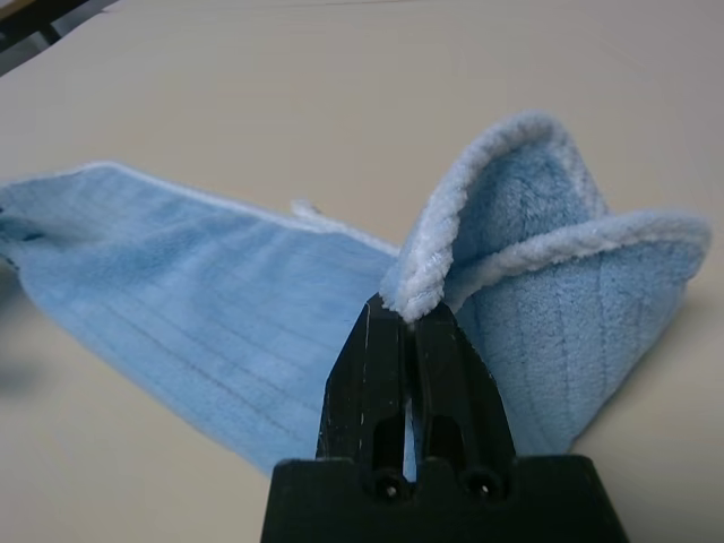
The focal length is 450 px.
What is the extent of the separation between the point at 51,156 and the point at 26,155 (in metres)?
0.038

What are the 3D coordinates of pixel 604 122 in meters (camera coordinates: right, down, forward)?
(0.135, -0.081, 0.241)

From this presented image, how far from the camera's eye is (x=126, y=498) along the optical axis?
17.4 cm

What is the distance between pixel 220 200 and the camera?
26.7 cm

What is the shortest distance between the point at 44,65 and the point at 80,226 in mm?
467

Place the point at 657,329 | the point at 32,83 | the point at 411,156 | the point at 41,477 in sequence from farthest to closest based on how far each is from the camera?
the point at 32,83, the point at 411,156, the point at 41,477, the point at 657,329

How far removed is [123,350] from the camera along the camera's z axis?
21.8 centimetres

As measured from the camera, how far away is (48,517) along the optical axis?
176 millimetres

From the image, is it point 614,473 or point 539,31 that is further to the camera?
point 539,31

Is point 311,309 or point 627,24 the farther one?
point 627,24

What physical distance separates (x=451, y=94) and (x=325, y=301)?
0.583 ft

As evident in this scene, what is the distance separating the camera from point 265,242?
0.771 ft

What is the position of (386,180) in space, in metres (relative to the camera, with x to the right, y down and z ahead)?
(0.017, -0.052, 0.254)

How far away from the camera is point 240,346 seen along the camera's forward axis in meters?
0.200

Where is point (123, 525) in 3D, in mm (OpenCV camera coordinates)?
(-87, 96, 167)

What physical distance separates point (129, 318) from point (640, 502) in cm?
22.5

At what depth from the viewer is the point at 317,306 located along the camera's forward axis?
0.203 meters

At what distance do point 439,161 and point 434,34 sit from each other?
0.542 feet

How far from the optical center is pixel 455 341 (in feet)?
0.313

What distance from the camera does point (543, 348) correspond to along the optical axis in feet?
0.440

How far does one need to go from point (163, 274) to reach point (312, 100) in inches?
7.00

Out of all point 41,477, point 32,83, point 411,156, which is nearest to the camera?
point 41,477

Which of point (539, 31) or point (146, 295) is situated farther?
point (539, 31)
